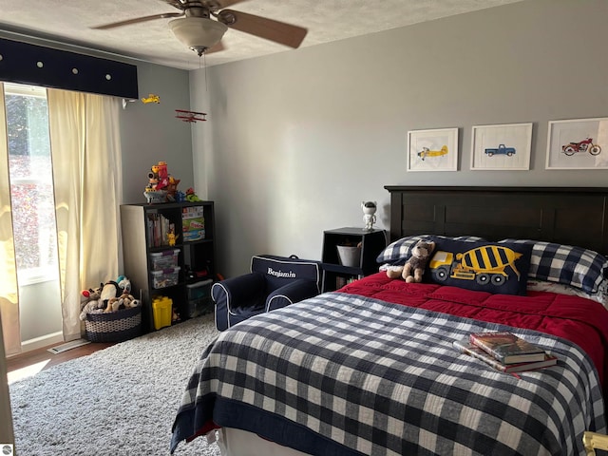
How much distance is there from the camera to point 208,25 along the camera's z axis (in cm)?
208

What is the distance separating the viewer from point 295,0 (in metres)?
2.82

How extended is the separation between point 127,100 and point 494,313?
359 cm

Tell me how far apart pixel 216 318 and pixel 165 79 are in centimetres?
243

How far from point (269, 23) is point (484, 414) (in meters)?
2.02

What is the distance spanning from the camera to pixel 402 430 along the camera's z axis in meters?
1.55

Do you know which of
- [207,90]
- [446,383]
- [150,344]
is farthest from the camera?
[207,90]

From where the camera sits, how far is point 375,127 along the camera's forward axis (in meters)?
3.67

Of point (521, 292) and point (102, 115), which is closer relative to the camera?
point (521, 292)

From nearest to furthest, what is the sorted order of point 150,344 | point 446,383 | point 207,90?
point 446,383
point 150,344
point 207,90

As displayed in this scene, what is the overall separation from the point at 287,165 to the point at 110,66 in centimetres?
174

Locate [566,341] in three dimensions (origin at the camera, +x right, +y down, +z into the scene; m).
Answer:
(1.07, 0.46, 1.86)

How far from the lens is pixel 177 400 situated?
281 cm

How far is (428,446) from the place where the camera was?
150cm

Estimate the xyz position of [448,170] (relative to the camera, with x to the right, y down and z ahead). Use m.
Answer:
(1.07, -0.42, 3.35)

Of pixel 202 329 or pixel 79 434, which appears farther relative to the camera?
pixel 202 329

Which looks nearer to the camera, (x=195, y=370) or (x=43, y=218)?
(x=195, y=370)

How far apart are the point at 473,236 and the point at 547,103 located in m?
0.98

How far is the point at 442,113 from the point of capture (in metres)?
3.35

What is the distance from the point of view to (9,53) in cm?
326

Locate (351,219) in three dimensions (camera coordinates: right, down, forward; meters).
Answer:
(0.41, -0.07, 3.87)

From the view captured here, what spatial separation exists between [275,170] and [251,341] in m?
2.51

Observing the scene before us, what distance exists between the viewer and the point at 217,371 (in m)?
2.10
